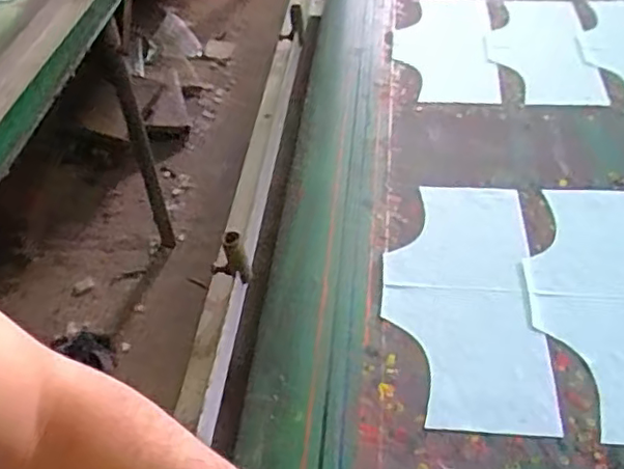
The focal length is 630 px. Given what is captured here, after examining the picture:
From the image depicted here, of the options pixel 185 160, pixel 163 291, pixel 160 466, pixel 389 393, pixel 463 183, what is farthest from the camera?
pixel 185 160

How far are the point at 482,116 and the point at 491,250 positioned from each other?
0.264 metres

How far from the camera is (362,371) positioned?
1.907 ft

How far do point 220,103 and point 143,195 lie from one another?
2.383 feet

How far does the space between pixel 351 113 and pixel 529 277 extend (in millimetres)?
329

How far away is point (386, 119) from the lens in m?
0.860

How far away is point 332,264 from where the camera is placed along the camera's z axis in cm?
69.0

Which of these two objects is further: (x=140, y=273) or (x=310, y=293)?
(x=140, y=273)

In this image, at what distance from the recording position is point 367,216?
733 mm

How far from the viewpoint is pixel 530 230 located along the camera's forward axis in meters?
0.699

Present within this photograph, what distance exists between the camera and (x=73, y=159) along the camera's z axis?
1961mm

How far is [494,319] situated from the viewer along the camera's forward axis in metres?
0.627

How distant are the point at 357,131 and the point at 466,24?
36.2cm

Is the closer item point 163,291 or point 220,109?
point 163,291

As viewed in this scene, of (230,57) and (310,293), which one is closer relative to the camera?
(310,293)

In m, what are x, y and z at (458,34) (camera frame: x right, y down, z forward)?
(0.237, -0.322, 1.021)

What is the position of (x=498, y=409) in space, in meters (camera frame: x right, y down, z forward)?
(0.162, 0.152, 0.553)

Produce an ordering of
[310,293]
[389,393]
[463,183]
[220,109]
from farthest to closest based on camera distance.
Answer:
1. [220,109]
2. [463,183]
3. [310,293]
4. [389,393]

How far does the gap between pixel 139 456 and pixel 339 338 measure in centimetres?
25.5

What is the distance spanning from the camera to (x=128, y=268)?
1.876m

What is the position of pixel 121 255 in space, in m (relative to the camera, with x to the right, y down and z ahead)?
(-0.569, 0.064, 1.895)

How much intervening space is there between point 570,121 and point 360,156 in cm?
29.0

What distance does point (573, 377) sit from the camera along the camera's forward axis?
0.575 meters
